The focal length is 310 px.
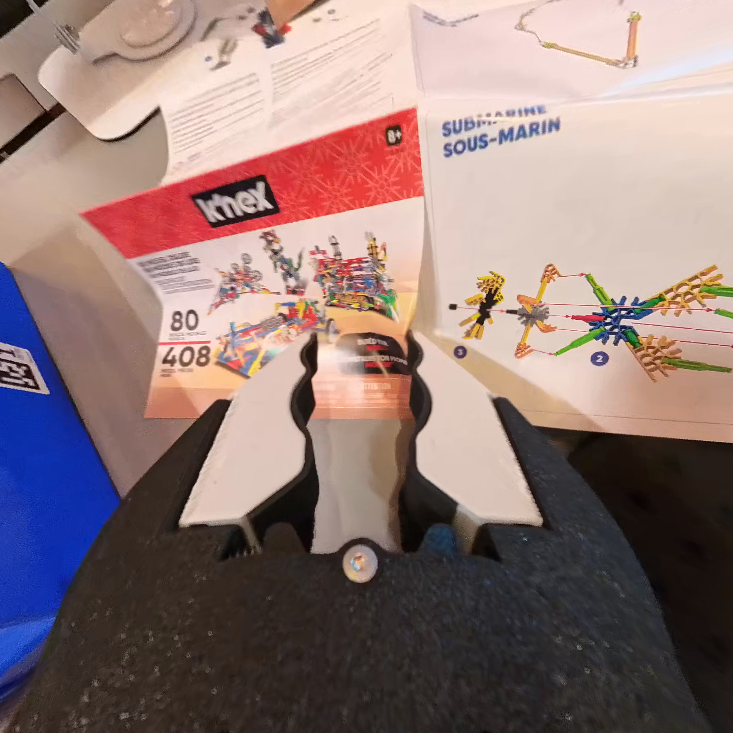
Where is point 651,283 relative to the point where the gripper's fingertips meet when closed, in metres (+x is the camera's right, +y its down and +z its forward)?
(0.154, -0.029, 0.014)

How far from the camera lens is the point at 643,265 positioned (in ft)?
0.55

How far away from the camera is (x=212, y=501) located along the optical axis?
65 millimetres

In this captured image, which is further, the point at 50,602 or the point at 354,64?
the point at 354,64

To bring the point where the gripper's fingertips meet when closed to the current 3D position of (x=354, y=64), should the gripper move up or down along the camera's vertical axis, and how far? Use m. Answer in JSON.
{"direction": "up", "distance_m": 0.228}

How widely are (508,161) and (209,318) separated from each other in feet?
0.67

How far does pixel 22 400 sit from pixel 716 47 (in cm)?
48.0

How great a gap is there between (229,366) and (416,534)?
149 mm

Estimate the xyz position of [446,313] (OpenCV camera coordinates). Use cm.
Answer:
(4.8, -3.2, 18.4)

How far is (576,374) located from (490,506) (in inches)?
5.26

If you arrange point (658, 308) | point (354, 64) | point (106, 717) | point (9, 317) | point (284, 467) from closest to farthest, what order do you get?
1. point (106, 717)
2. point (284, 467)
3. point (658, 308)
4. point (9, 317)
5. point (354, 64)

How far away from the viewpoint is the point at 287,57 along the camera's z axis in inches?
10.33

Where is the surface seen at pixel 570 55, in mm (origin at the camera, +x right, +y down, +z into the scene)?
(143, -218, 216)

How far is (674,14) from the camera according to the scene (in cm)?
21.1

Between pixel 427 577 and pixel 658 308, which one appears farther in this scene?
pixel 658 308

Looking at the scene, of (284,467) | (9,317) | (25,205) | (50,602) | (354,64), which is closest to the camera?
(284,467)

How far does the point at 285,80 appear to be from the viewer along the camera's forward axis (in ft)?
0.84

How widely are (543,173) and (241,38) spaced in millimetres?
302

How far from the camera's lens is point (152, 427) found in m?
0.20

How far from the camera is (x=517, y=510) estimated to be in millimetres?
63

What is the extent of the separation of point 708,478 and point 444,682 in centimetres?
16.2

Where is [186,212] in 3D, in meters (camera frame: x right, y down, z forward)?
(-0.087, -0.075, 0.149)

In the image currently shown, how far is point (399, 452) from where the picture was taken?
0.17m

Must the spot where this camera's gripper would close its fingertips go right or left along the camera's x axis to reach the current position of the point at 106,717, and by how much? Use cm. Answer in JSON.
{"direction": "left", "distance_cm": 3.1}

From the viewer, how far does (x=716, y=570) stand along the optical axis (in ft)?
0.40

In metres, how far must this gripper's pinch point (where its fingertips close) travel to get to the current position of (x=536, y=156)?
0.14
